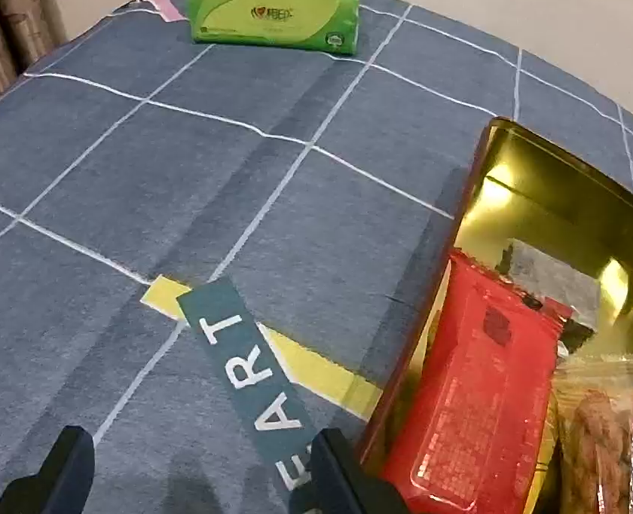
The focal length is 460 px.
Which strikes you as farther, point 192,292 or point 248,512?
point 192,292

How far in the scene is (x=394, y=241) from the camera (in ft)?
0.807

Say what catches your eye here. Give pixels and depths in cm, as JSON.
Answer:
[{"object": "printed strip reading HEART", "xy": [258, 387], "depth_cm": 18.7}]

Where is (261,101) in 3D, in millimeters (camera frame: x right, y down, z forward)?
(-33, -107, 304)

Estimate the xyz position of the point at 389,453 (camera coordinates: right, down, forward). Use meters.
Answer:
(0.025, 0.058, 0.131)

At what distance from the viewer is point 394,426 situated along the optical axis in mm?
139

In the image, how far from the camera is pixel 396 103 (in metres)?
0.323

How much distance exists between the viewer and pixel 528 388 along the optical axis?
152 mm

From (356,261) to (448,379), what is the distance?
0.100m

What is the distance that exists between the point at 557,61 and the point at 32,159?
0.507 meters

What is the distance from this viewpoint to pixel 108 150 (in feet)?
0.860

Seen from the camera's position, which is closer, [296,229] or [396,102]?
[296,229]

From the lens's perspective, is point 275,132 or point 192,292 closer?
point 192,292

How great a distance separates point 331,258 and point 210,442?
0.351ft

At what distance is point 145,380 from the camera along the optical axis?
0.179 m

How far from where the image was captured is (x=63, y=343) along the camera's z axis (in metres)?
0.184

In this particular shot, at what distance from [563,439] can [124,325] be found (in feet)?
0.650

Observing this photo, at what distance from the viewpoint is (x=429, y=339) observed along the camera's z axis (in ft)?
0.519
